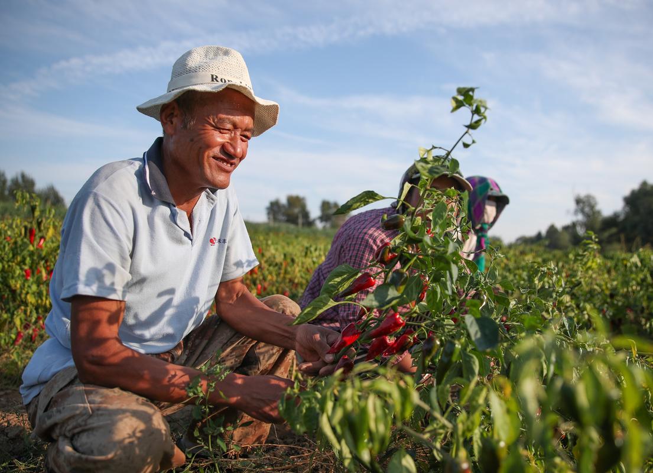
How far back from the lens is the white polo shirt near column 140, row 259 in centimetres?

139

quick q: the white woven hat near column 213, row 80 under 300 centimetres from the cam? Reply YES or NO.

YES

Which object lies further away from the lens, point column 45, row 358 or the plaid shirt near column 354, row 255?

plaid shirt near column 354, row 255

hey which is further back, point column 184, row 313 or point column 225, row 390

point column 184, row 313

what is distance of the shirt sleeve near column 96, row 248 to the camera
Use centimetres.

130

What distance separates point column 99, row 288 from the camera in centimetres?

128

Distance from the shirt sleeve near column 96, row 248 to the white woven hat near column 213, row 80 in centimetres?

39

